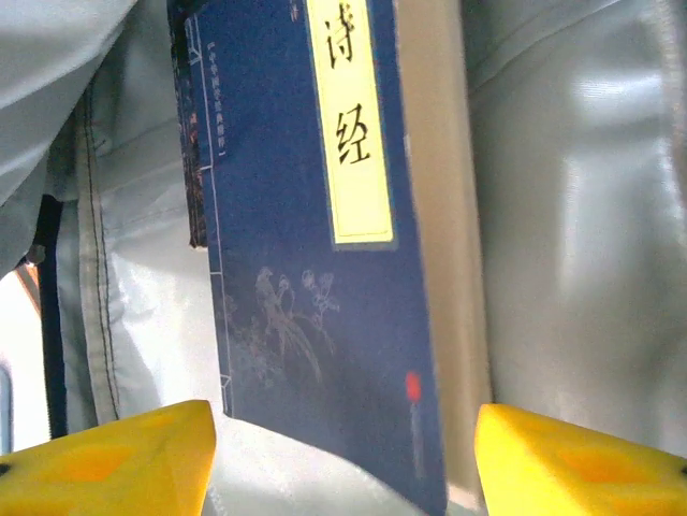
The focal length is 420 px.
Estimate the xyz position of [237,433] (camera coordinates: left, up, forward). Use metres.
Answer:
(0.062, -0.100, 0.245)

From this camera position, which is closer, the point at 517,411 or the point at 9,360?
the point at 517,411

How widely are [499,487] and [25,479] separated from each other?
0.079 meters

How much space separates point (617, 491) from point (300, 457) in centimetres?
18.3

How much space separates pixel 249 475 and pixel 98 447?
19.7 centimetres

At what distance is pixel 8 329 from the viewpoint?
0.493m

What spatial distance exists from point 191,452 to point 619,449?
7.6cm

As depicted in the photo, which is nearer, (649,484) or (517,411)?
(649,484)

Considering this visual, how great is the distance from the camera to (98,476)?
0.072m

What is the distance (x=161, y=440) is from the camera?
0.071 m

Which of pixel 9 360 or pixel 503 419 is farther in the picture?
pixel 9 360

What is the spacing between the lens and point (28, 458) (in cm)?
6.6

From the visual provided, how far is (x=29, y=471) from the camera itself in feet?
0.205

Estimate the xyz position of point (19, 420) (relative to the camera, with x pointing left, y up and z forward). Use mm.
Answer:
(371, -182, 480)

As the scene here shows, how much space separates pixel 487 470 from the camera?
0.284ft

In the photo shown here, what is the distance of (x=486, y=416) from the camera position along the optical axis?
8.6 centimetres

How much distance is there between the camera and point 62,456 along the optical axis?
2.65 inches
